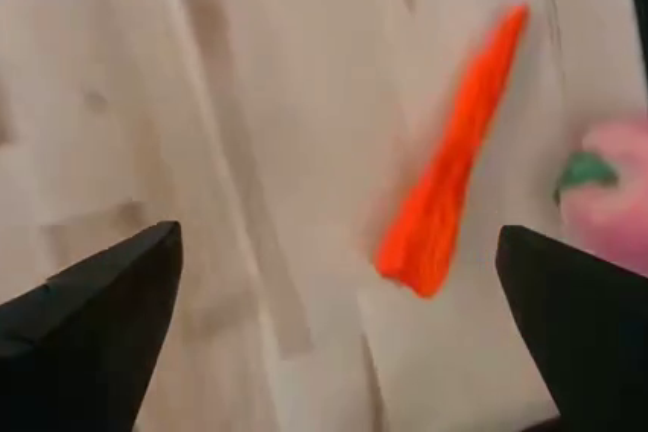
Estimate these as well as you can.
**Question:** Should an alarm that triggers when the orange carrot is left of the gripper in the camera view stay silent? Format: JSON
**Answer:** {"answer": "yes"}

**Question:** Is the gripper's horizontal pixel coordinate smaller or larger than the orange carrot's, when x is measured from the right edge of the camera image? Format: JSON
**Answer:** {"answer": "larger"}

